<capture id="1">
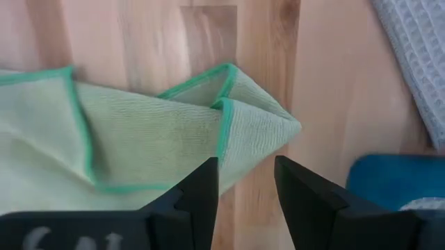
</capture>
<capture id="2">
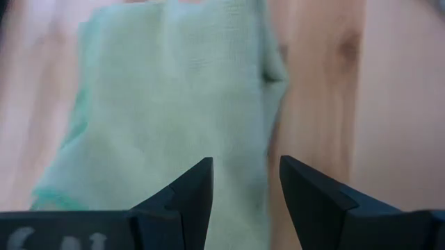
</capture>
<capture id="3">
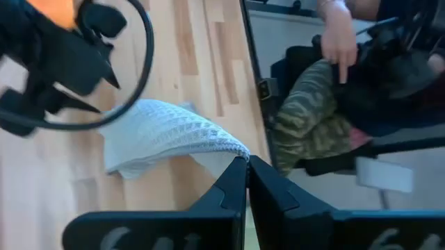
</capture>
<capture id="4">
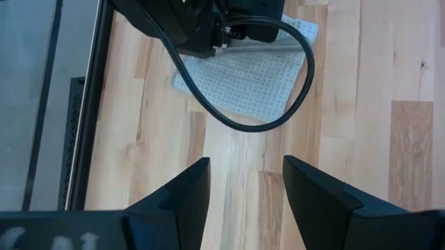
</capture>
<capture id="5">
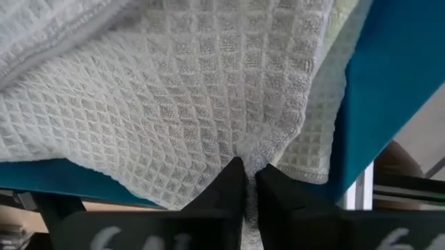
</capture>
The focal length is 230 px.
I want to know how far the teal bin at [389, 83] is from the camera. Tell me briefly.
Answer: Roughly 11.4 centimeters from the viewpoint.
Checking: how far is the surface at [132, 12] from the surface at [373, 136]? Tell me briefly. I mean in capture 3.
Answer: Approximately 90.0 centimeters.
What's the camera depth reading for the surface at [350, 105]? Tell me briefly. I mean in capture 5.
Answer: Around 13.4 centimeters.
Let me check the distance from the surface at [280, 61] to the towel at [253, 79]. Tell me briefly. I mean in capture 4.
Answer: 4.9 centimeters
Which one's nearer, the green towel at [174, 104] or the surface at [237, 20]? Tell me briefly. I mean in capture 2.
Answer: Looks like the surface at [237, 20].
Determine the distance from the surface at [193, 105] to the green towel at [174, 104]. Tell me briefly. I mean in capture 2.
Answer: ~1.7 centimeters
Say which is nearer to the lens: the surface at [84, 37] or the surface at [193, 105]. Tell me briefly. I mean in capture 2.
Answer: It looks like the surface at [193, 105] is nearer.
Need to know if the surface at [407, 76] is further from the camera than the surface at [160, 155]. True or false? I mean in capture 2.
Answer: false
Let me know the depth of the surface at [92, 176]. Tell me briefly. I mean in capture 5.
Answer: That's 15.0 centimeters.
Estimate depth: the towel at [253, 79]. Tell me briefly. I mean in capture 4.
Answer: I'd estimate 35.6 centimeters.
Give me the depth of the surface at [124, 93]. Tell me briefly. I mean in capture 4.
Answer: It's roughly 42.2 centimeters from the lens.
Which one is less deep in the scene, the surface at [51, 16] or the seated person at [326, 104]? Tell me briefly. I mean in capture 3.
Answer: Pretty sure it's the surface at [51, 16].
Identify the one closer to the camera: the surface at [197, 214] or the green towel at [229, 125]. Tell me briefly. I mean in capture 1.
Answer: Going with the surface at [197, 214].
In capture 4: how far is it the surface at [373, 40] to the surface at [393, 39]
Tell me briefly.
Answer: Around 2.4 centimeters, point to point.
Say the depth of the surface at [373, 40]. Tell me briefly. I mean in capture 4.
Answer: Looks like 31.5 centimeters.
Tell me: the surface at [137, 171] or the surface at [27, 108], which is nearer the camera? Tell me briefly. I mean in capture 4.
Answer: It's the surface at [137, 171].
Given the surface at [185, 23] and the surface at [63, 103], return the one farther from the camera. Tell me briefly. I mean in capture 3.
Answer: The surface at [185, 23].
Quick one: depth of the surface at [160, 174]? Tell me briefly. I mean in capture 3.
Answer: About 44.3 centimeters from the camera.
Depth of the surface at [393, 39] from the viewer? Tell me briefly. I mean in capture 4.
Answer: Estimated at 30.8 centimeters.
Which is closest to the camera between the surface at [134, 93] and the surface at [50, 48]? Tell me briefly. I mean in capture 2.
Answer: Closer: the surface at [134, 93]
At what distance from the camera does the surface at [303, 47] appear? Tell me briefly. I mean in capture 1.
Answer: I'd say 16.3 centimeters.
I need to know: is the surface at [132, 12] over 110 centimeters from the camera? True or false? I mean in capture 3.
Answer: false
